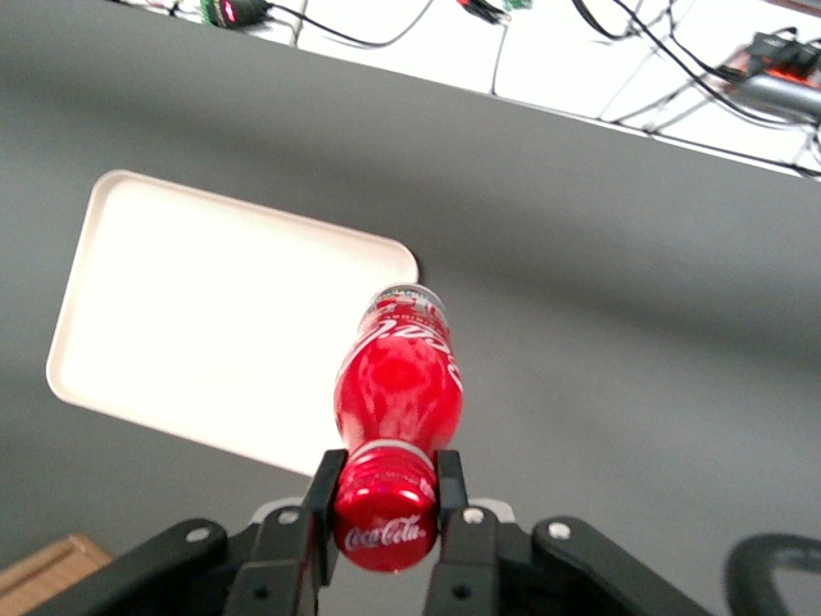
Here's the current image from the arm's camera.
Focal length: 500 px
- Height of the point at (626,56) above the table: 0 inches
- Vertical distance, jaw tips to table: 15 inches
